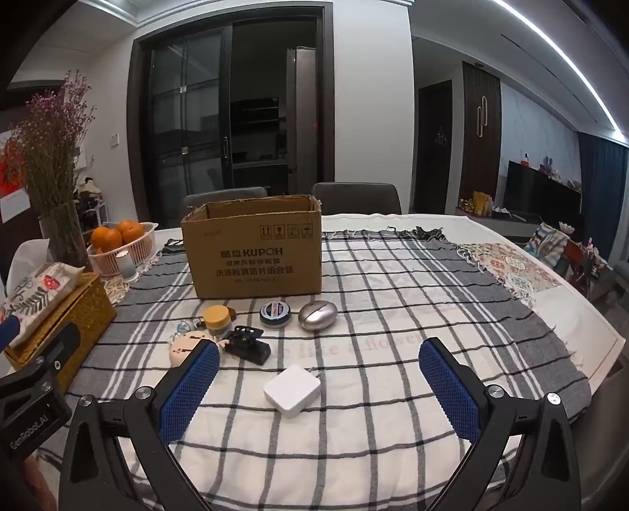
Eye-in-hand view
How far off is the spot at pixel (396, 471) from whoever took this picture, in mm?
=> That's 165 mm.
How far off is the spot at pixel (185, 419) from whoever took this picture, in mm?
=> That's 67 mm.
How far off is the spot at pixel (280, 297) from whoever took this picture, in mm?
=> That's 425 mm.
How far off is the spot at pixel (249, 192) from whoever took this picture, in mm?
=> That's 852 mm.
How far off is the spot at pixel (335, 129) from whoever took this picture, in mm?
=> That's 1430 mm.
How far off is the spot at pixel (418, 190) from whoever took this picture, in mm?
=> That's 3546 mm.
